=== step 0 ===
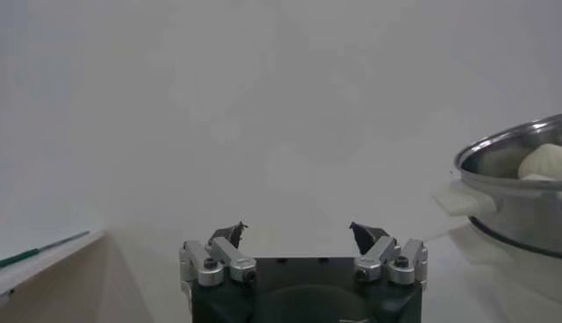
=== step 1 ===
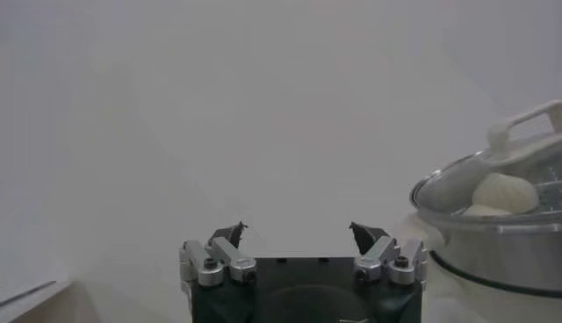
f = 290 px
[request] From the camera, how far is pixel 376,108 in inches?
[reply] 23.8
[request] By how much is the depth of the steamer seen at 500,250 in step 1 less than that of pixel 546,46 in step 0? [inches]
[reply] 10.9
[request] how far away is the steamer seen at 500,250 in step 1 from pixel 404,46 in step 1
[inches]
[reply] 17.9
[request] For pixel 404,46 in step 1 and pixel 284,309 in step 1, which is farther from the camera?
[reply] pixel 404,46 in step 1
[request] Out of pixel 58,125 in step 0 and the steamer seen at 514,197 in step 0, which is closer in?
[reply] steamer seen at 514,197 in step 0
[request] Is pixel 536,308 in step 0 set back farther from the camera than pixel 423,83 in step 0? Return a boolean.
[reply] false
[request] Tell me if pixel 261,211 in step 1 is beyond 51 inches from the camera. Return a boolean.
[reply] false
